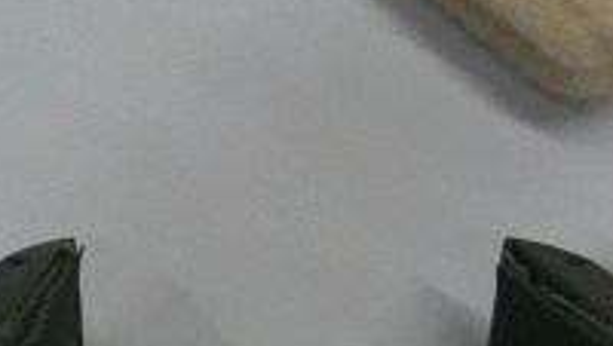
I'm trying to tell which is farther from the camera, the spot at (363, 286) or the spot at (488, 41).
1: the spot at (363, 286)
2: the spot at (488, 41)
2

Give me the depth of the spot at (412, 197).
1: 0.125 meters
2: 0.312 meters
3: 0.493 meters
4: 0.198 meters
1

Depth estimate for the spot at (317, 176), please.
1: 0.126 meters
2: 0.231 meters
1

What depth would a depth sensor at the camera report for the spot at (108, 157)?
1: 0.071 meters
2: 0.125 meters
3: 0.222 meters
2

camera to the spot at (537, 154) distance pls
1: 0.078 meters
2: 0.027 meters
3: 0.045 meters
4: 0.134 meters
4

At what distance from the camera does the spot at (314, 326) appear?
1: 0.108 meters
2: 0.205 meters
1

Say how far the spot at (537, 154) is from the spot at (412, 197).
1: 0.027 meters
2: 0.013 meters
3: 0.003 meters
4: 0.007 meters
1

